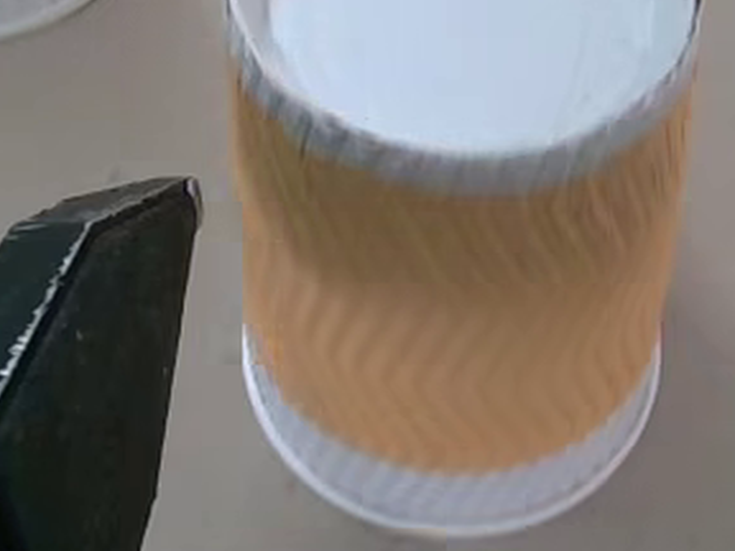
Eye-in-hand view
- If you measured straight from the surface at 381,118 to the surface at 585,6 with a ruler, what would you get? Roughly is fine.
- About 28 millimeters.
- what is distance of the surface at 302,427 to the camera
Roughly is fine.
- About 159 millimeters.
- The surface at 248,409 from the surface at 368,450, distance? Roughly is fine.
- About 30 millimeters.
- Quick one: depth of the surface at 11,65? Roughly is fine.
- About 219 millimeters.
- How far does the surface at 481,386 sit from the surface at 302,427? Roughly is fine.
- About 39 millimeters.
